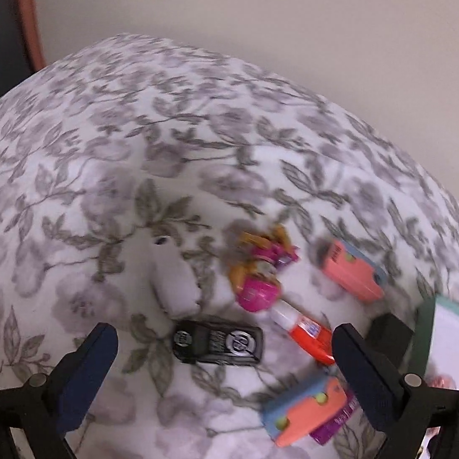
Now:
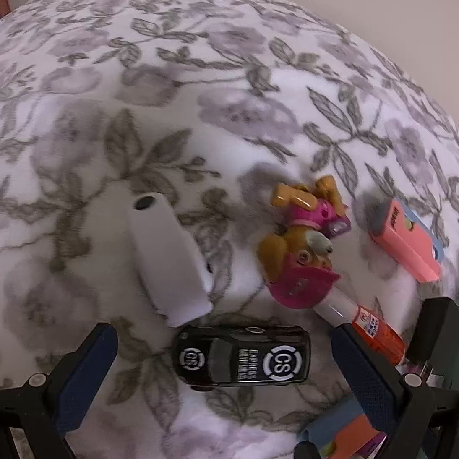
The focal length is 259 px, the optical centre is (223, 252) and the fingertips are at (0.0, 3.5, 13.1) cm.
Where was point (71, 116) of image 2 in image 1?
[111, 179]
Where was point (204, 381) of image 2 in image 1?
[190, 355]
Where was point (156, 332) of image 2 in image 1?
[161, 323]
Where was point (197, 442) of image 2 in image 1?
[182, 407]
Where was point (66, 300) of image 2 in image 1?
[103, 301]
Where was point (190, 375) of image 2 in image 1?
[181, 350]
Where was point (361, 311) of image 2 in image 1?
[303, 318]
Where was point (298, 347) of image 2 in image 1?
[251, 333]
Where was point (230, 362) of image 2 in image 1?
[206, 340]
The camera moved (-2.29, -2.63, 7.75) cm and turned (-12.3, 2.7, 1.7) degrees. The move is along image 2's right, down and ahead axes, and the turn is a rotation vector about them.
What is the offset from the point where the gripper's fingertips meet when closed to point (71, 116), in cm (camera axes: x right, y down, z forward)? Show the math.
Match in image 1: (111, 179)
Lens distortion: too large to triangulate
Depth by eye ≈ 14.5 cm
Right of the camera ≈ -11.1 cm
Down from the camera ≈ -9.9 cm
From the fingertips = (right, down, depth) - fingertips = (-11.1, -9.9, 14.5) - (0.0, 3.5, 13.1) = (-11.1, -13.4, 1.4) cm
Between the fingers? no
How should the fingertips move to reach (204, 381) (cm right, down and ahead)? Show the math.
Match in image 1: (190, 355)
Lens distortion: large, but it has little effect on this depth
Without the rotation = (190, 355) rotated by (12.3, -2.7, -1.7) degrees = (182, 296)
Parallax in y = 296 - 381 = -85 px
Pixels from centre = 296 - 252 = 44 px
Depth = (focal length × move down - pixels from centre × move ahead) / parallax = (259 × (-2.63) - 44 × 7.75) / (-85) = (-681.17 - 341) / (-85) = -1022.17 / (-85) = 12.0 cm
Right of the camera ≈ -0.9 cm
Down from the camera ≈ 6.6 cm
From the fingertips = (right, down, depth) - fingertips = (-0.9, 6.6, 12.0) - (0.0, 3.5, 13.1) = (-0.9, 3.1, -1.1) cm
Between the fingers? no
